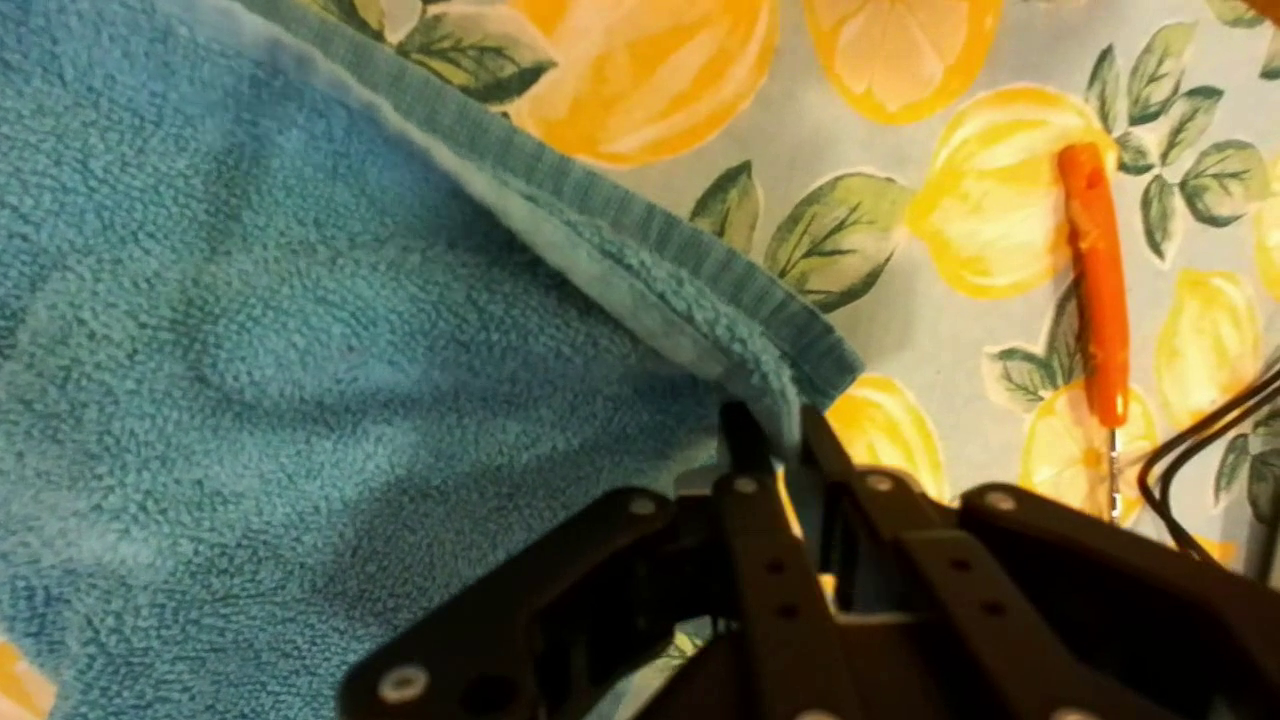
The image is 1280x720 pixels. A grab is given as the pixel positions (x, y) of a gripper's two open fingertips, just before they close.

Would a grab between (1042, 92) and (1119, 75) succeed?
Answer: No

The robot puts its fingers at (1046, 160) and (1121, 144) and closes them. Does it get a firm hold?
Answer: No

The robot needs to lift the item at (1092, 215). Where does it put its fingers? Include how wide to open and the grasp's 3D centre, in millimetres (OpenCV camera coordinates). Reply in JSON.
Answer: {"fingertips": [[1057, 346], [1125, 273]], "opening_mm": 38, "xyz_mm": [159, -20, 262]}

